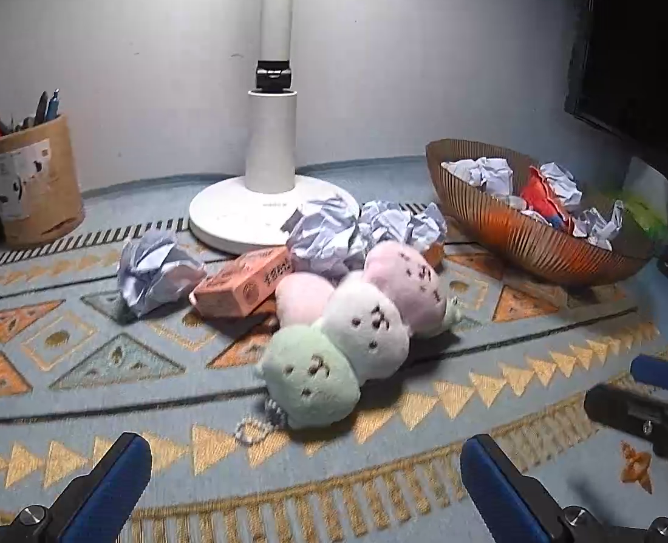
**Is it the case that the point at [338, 492] is closer to the camera than the point at [508, 358]? (yes/no)**
Yes.

**Where along the depth axis is the pink box at [243, 287], counting from the camera in cm?**
20.8 centimeters.

**From the viewpoint of this shot, is the point at [255, 193] under 15 centimeters away? (yes/no)**
No.

